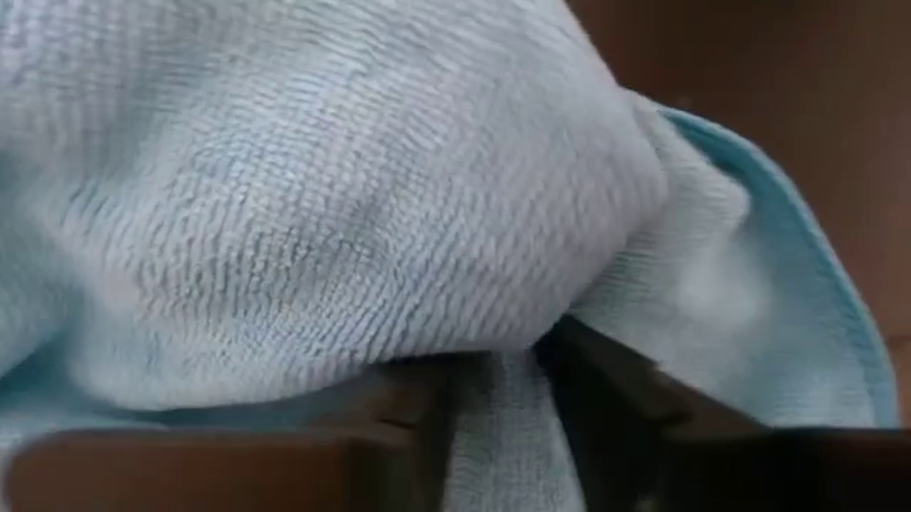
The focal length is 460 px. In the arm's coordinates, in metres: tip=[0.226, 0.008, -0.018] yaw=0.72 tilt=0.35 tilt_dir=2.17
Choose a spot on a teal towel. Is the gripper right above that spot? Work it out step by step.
Teal towel: pixel (490, 425)
Spot straight below the gripper: (501, 341)
Offset right in the image ≈ -0.004 m
Offset up in the image ≈ -0.017 m
Image right, in the arm's axes = (cos(yaw), sin(yaw)) = (cos(0.72), sin(0.72)) = (0.752, 0.659)
Image up, in the arm's axes = (-sin(yaw), cos(yaw)) = (-0.659, 0.752)
Move = offset right * image right + offset up * image up = -0.004 * (0.752, 0.659) + (-0.017) * (-0.659, 0.752) = (0.008, -0.015) m
New position = tip + move = (0.226, 0.008) + (0.008, -0.015) = (0.234, -0.007) m
Distance to move = sqrt(0.008^2 + (-0.015)^2) = 0.017 m
Lined up (within 0.02 m)? 0.017 < 0.02, so yes
